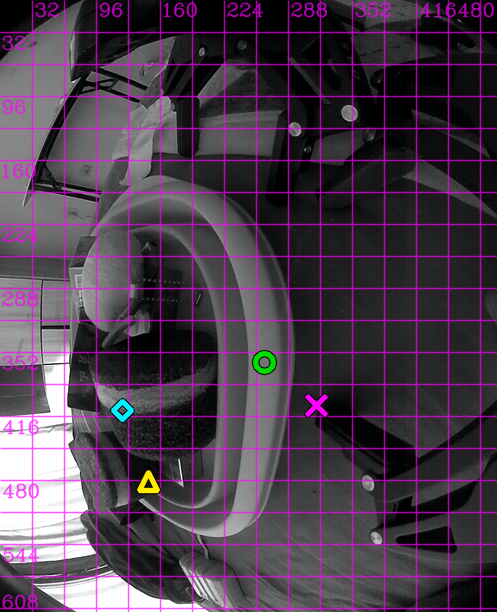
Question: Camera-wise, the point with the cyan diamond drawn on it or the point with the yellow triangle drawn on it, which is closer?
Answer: point with the cyan diamond drawn on it

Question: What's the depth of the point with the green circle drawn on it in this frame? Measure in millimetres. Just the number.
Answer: 86

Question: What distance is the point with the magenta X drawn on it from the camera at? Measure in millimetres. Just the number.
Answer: 138

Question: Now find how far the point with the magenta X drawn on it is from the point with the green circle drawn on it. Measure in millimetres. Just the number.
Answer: 77

